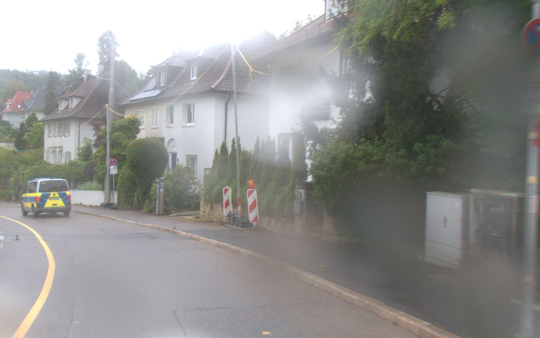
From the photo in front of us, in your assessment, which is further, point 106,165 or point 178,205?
point 106,165

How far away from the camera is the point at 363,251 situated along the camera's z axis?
14518mm

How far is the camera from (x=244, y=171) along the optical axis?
21.9 metres

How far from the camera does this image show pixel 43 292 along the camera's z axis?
400 inches

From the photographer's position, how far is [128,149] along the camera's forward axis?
37126 millimetres

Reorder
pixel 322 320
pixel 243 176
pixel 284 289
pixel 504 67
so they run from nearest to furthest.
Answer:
1. pixel 322 320
2. pixel 284 289
3. pixel 504 67
4. pixel 243 176

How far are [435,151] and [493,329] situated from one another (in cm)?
821

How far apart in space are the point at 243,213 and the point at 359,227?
677 centimetres

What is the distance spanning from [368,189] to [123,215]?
22593mm

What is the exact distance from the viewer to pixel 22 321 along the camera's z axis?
7.80m

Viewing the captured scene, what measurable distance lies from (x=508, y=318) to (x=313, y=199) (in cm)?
979

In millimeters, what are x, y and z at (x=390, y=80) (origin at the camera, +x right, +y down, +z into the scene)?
(2730, -1897, 14127)

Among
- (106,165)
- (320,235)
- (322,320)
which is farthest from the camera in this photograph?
(106,165)

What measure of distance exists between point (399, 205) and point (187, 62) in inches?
1174

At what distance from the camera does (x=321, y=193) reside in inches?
612

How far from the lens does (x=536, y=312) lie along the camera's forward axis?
7.26m

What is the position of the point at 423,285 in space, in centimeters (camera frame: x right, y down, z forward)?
(238, 172, 964)

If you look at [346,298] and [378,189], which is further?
[378,189]

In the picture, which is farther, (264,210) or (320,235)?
(264,210)

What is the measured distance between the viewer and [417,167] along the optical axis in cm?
1409

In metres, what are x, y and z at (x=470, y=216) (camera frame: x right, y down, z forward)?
(3.27, 0.74, 10.19)

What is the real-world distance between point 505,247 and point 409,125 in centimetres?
625

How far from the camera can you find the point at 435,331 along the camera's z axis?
21.9 ft
